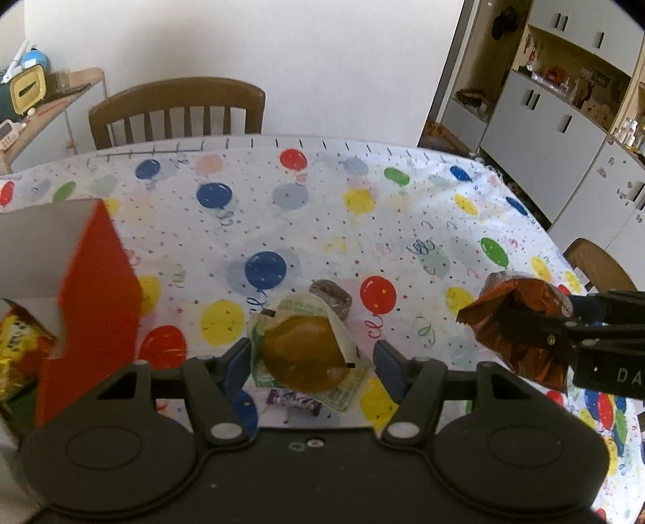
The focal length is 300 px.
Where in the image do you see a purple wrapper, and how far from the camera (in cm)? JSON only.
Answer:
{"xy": [292, 401], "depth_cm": 20.0}

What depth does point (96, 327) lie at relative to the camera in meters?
0.142

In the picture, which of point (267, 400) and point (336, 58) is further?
point (336, 58)

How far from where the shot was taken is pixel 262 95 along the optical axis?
0.580 meters

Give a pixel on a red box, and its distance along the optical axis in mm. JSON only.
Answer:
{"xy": [92, 306], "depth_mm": 140}

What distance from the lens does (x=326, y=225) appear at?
1.060 ft

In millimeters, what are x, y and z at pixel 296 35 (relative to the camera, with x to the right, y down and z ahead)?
(-68, -780, 753)

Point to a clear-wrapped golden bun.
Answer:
(302, 353)

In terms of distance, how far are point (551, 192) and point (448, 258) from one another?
1947 mm

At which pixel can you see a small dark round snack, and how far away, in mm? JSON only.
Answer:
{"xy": [333, 293], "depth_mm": 231}

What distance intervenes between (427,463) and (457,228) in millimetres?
368

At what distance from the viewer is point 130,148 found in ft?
1.217

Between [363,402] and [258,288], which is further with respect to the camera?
[258,288]

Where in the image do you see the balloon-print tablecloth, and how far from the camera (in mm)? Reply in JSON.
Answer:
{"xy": [363, 225], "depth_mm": 332}

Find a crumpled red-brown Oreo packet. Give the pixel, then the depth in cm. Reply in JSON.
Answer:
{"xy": [533, 294], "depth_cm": 13.6}

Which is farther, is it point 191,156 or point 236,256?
point 191,156

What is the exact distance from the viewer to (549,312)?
5.12 inches

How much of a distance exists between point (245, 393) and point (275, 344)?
9.2 cm

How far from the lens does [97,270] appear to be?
15.0cm

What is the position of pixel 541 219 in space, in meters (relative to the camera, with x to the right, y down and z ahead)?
(1.624, -0.397, 1.711)

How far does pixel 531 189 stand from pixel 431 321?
6.991 ft

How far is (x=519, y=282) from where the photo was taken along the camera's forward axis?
5.42 inches

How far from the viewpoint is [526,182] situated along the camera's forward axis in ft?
5.689
